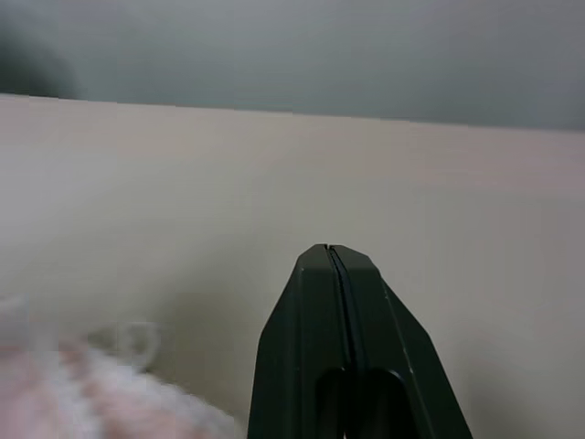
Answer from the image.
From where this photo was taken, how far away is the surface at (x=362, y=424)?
6.3 cm

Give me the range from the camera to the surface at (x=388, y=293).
7.1 cm

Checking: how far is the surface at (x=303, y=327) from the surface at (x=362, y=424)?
2.0 cm

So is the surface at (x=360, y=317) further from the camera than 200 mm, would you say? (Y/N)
N

